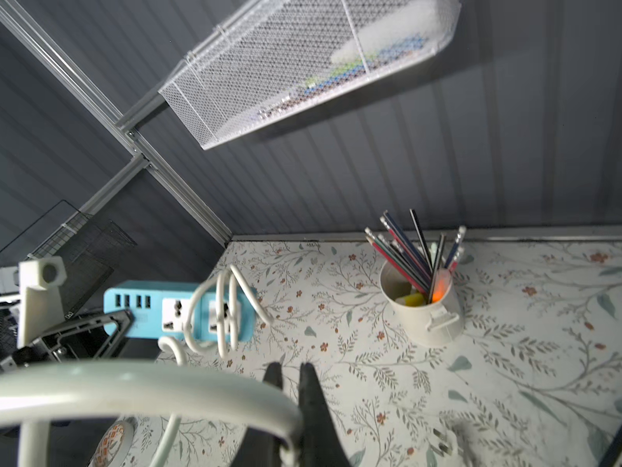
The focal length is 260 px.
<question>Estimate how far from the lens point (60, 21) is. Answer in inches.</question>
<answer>20.6</answer>
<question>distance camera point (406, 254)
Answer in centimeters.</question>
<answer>39.3</answer>
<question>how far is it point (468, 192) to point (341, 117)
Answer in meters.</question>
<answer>0.247</answer>
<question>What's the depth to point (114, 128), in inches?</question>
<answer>27.4</answer>
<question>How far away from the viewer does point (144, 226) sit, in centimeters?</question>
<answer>76.8</answer>
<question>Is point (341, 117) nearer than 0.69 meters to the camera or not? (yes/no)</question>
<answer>yes</answer>
